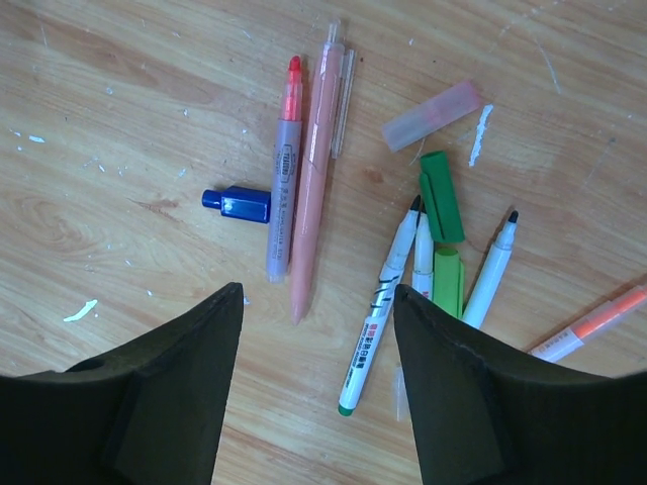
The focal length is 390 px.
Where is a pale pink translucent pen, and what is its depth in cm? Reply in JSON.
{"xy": [331, 58], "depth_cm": 16.1}
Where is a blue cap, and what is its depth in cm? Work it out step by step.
Pixel: (239, 202)
Endpoints: (202, 196), (269, 208)
Size in the image = sqrt((269 - 202)**2 + (208 - 196)**2) = 68 px
Real size ~ 3.4 cm
Distance from the camera = focal length * real size / size in the image = 390 * 3.4 / 68 = 19.5 cm
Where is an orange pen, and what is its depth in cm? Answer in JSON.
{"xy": [610, 313], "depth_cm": 17.7}
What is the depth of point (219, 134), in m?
0.186
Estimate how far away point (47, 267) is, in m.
0.237
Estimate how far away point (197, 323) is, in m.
0.101
